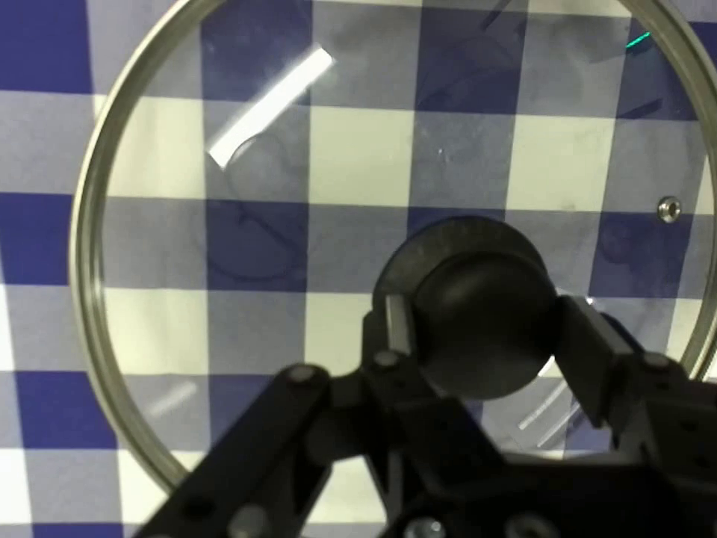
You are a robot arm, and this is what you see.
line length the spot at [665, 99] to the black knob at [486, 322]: 0.16 m
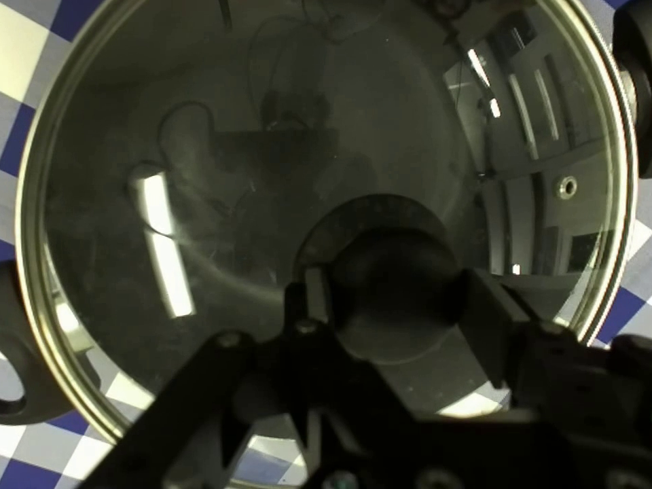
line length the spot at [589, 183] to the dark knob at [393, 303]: 0.11 m
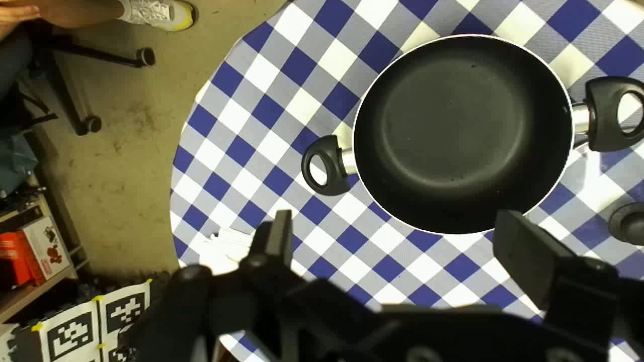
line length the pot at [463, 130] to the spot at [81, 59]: 1.66 m
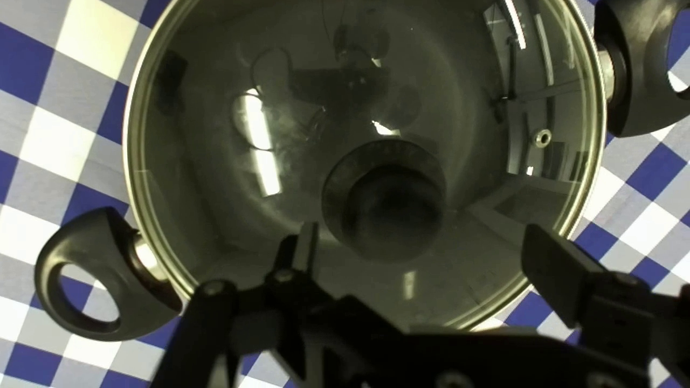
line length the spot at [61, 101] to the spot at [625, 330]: 0.36 m
